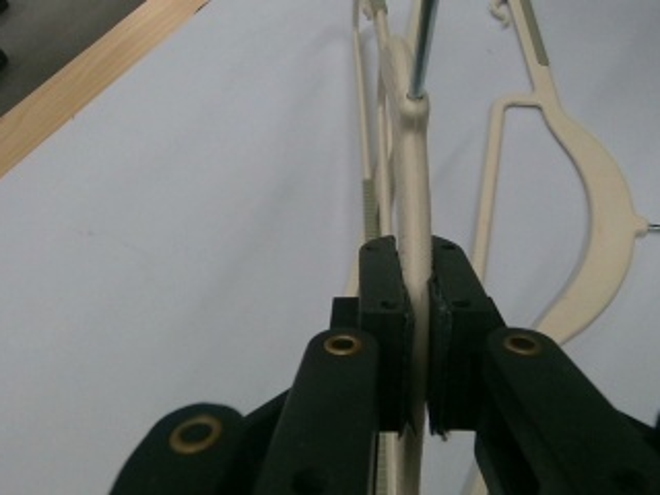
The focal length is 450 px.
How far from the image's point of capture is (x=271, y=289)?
227 millimetres

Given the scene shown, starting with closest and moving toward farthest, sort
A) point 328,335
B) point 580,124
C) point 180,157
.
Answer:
point 328,335
point 580,124
point 180,157

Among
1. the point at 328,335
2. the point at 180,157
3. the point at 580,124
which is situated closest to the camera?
the point at 328,335

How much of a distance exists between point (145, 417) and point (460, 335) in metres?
0.18

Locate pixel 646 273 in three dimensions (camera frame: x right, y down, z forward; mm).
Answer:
(138, 11, 185)

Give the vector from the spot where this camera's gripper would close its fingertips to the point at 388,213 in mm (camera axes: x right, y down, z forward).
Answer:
(13, -25, 115)

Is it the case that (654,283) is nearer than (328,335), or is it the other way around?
(328,335)

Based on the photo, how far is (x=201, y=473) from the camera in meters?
0.05

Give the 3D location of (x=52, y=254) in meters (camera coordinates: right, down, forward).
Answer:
(-0.162, 0.004, 0.273)

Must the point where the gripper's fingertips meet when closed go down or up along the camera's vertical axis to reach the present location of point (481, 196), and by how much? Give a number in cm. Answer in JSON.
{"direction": "up", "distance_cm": 3.3}

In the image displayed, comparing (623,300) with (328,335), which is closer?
(328,335)

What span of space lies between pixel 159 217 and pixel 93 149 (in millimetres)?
85

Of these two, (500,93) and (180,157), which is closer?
(500,93)

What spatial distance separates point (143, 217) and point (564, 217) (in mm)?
229

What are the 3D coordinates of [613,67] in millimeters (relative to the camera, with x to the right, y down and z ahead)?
(158, -101, 237)

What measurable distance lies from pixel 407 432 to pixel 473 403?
0.68 inches

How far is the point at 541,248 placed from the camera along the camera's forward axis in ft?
0.66

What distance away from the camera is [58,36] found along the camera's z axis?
1.54 m

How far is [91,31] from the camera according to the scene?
59.32 inches

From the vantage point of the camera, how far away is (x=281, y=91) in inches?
11.41

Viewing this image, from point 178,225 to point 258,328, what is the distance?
0.08m

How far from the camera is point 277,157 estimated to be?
265mm

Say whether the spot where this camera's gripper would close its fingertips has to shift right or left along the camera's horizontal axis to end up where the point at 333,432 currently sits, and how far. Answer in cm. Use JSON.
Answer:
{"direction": "left", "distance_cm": 1.7}

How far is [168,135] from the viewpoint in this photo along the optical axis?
296mm

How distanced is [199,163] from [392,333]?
0.23 m

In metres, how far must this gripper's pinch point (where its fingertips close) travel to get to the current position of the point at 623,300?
0.13

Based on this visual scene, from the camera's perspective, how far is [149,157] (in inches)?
11.44
